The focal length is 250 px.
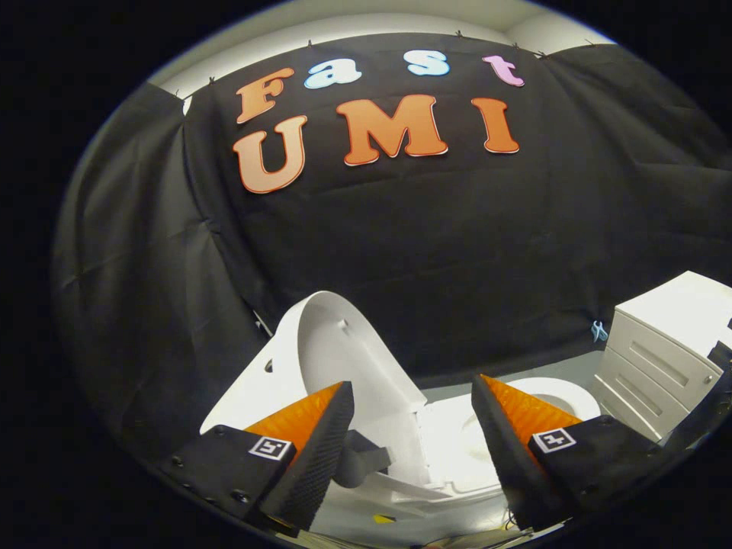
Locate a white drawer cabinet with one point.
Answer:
[666,351]

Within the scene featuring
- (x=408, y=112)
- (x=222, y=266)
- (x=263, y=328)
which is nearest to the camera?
(x=408, y=112)

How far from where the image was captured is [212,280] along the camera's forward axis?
88.4 cm

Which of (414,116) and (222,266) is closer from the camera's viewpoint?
(414,116)

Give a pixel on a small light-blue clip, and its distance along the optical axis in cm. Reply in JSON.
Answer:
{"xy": [598, 331], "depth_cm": 81.7}

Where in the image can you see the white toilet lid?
(342,358)

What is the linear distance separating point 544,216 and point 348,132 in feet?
2.853

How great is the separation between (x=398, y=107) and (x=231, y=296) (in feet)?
3.520

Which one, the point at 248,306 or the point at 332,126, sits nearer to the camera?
the point at 332,126

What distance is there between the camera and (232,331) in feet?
3.003

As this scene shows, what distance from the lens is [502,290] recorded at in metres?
0.916

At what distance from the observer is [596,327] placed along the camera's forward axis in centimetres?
82.9

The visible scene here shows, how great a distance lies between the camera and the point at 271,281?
1074 millimetres

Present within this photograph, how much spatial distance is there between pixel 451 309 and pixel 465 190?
546 mm

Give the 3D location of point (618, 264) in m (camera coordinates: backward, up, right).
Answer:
(-0.749, 0.081, 1.220)

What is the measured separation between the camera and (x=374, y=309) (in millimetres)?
1017

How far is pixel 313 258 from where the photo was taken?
3.192ft

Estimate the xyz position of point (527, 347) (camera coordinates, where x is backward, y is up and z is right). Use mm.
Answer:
(-978, -407, 768)

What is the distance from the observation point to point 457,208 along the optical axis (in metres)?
0.835

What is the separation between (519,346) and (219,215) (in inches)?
61.48
